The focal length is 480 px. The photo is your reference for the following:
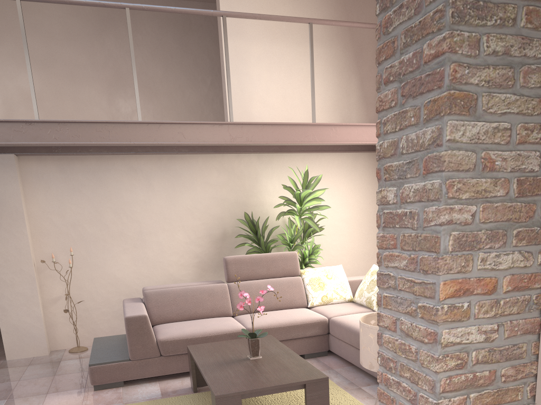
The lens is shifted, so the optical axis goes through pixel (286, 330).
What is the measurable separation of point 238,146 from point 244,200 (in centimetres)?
59

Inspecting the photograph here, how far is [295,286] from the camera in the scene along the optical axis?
16.1ft

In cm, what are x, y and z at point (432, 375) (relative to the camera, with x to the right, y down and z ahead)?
(48, 15, 159)

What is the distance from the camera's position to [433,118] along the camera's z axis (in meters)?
1.42

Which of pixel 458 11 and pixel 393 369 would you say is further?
pixel 393 369

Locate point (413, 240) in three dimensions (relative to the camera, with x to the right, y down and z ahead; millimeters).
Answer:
(419, -297, 1585)

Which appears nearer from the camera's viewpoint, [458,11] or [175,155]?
[458,11]

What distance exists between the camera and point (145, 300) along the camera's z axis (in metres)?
4.49

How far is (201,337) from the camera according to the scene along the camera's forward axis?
4083 millimetres

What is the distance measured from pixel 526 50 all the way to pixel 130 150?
451 cm

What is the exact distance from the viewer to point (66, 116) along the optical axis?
6.41m

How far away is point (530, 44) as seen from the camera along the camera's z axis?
1.41 metres

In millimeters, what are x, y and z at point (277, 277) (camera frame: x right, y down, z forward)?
(-99, -549, 4942)

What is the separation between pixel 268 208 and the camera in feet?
18.8

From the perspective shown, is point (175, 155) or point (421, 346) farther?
point (175, 155)

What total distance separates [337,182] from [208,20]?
3163 millimetres

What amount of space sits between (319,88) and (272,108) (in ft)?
2.09

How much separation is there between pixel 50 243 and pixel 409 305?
4533 millimetres

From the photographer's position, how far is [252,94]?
18.0 ft

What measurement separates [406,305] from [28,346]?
4569mm

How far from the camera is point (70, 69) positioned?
20.7ft

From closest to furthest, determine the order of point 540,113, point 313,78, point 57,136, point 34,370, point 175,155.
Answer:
1. point 540,113
2. point 57,136
3. point 34,370
4. point 313,78
5. point 175,155

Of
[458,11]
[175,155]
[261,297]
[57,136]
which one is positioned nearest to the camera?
[458,11]
